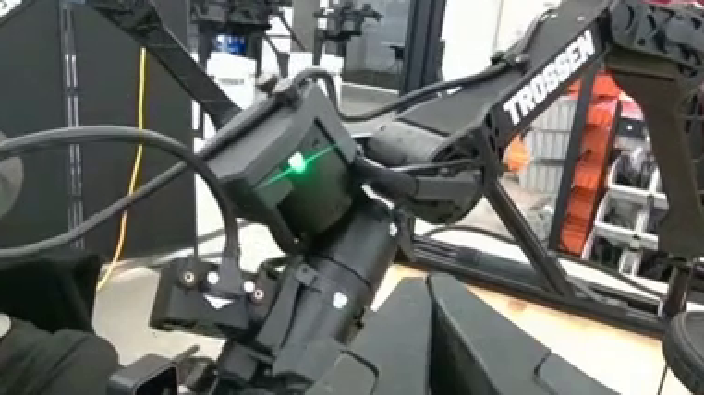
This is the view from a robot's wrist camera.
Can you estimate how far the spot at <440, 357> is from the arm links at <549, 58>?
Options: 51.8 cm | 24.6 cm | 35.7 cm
35.7 cm
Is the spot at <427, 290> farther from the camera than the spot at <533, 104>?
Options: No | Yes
No
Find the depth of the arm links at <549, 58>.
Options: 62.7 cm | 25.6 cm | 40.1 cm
40.1 cm
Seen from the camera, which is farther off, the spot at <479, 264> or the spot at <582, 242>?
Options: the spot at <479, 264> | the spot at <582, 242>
the spot at <582, 242>
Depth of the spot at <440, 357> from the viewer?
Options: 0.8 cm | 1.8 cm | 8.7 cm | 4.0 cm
8.7 cm
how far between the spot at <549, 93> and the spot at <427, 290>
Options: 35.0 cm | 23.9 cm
35.0 cm
